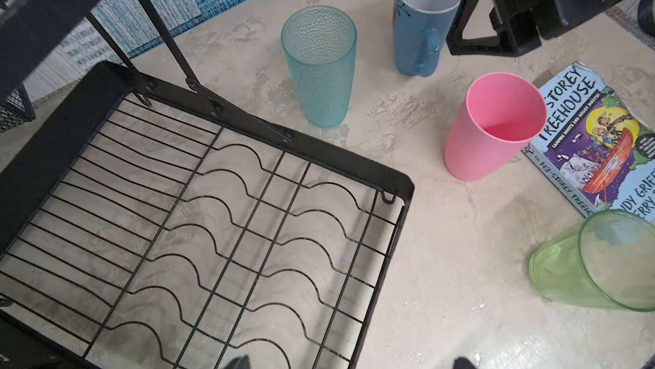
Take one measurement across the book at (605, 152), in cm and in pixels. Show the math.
Actual size ≈ 13.3 cm
Endpoints: (567, 198), (636, 117)
Apparent size = √((636 − 567)² + (198 − 117)²) = 106 px
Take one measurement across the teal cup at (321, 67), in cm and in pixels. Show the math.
Actual size ≈ 6.9 cm
Endpoints: (288, 67), (354, 67)
Apparent size = 354 − 288 = 66 px
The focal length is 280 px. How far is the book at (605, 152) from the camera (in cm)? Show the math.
Distance = focal length × actual size / apparent size = 280 × 13.3 / 106 = 35.1 cm
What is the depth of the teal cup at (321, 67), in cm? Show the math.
Distance = focal length × actual size / apparent size = 280 × 6.9 / 66 = 29.3 cm
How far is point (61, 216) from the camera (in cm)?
33.2
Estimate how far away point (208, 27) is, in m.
0.44
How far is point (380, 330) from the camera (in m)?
0.31
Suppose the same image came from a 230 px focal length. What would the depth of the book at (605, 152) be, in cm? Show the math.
Distance = focal length × actual size / apparent size = 230 × 13.3 / 106 = 28.9 cm
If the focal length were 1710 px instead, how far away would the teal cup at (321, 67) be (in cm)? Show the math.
Distance = focal length × actual size / apparent size = 1710 × 6.9 / 66 = 178.8 cm
